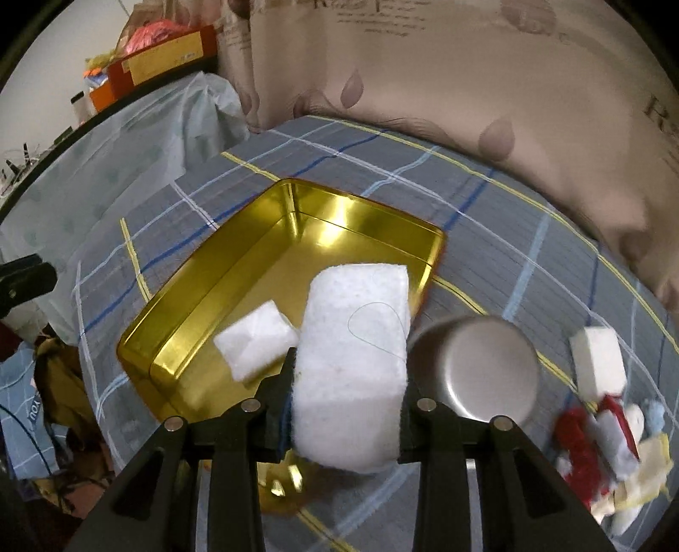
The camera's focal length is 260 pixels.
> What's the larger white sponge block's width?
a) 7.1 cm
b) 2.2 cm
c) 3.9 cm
c
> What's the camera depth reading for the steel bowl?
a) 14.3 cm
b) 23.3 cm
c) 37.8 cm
a
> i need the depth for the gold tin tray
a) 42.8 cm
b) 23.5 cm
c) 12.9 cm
b
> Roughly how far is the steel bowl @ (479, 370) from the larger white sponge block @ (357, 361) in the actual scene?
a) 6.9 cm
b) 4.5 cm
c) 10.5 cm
c
